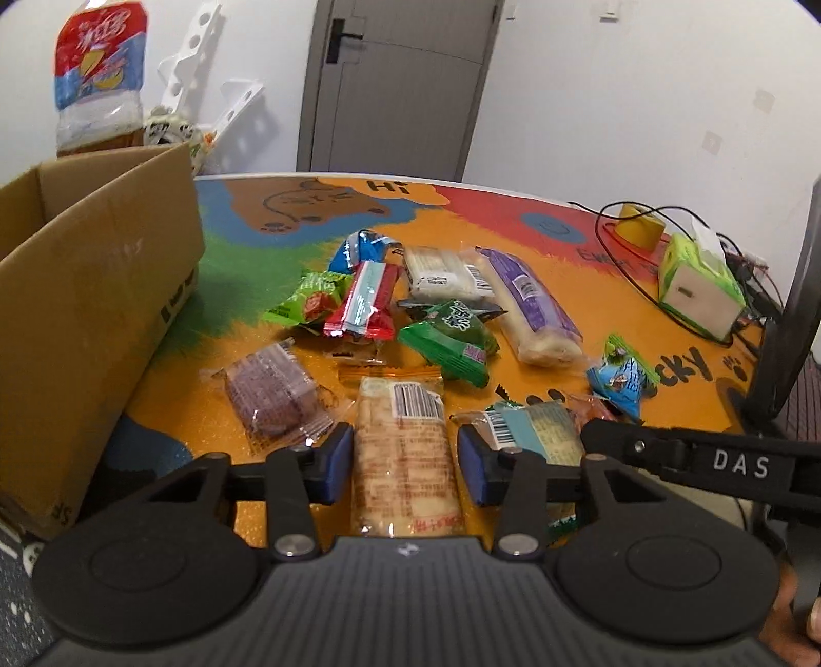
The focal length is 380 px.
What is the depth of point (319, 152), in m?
1.660
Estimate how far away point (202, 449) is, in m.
0.149
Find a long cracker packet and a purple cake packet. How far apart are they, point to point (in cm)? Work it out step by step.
Long cracker packet: at (403, 452), depth ≈ 13.7 cm
Purple cake packet: at (270, 395), depth ≈ 15.2 cm
Gap across the image ≈ 5.9 cm
Depth gap = 15.2 − 13.7 = 1.5 cm
Straight-line distance = √(gap across the image² + depth gap²) = √(5.9² + 1.5²) = 6.1 cm
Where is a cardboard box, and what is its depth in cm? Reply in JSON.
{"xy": [98, 288], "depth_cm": 11.4}
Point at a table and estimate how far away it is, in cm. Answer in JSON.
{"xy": [565, 241], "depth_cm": 42.4}
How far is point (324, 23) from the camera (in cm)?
122.7
